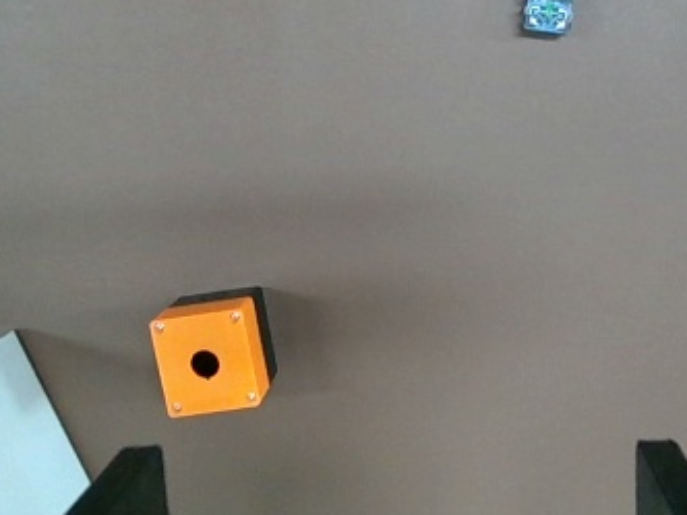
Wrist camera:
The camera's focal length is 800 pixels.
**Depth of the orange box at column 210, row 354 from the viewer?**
~640 millimetres

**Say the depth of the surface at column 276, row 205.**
~657 millimetres

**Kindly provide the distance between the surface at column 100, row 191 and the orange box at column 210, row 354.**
~163 millimetres

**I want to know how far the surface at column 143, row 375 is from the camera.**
~709 millimetres

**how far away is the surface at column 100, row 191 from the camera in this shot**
~675 millimetres

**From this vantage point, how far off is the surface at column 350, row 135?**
~635 millimetres

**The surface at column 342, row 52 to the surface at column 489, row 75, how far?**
~116 millimetres

